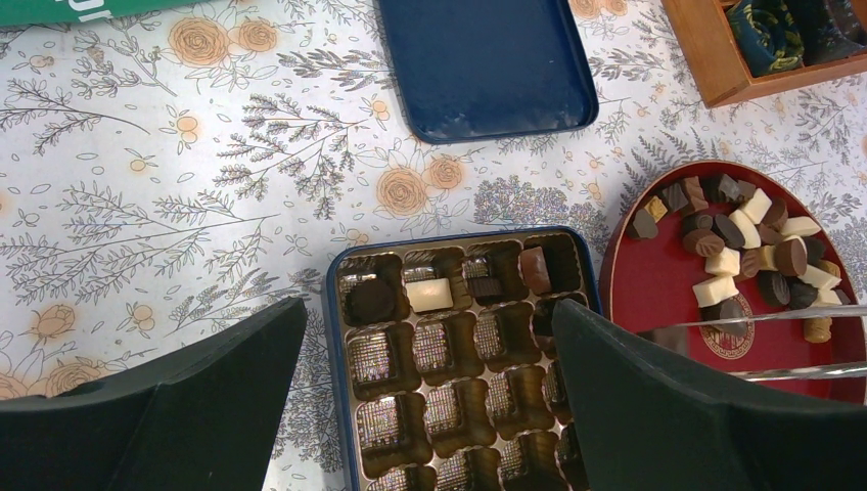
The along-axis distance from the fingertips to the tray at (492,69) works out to 0.290 m.
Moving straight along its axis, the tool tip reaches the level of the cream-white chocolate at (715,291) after 0.143 m.
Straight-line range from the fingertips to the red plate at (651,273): 0.313 m.
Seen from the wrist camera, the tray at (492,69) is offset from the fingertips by 0.052 m right.
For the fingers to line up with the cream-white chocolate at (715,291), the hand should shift 0.254 m right.
